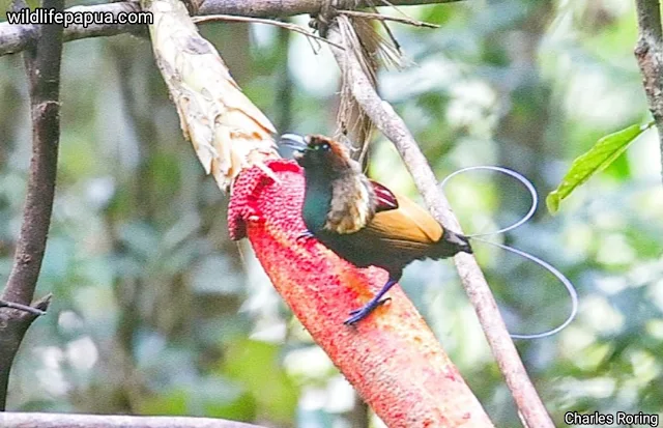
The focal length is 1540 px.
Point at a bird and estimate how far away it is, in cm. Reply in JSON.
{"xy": [365, 217], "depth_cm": 115.0}
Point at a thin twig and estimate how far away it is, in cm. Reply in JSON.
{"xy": [262, 21], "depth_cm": 146.7}
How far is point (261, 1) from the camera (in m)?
1.626
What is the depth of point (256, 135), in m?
1.324
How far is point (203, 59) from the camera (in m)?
1.382
